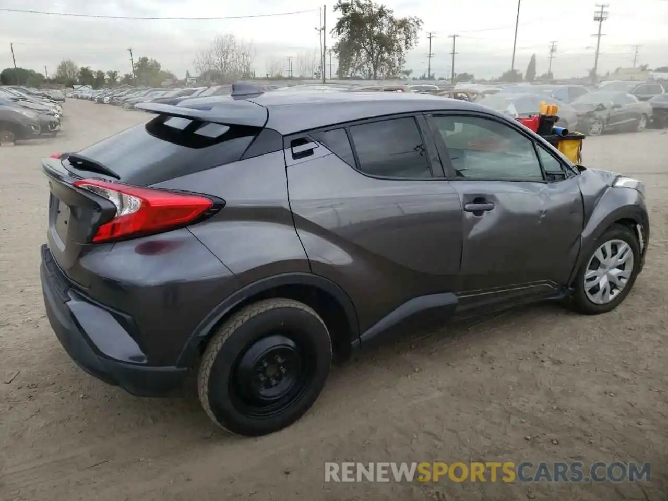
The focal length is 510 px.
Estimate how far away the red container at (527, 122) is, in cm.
582.4
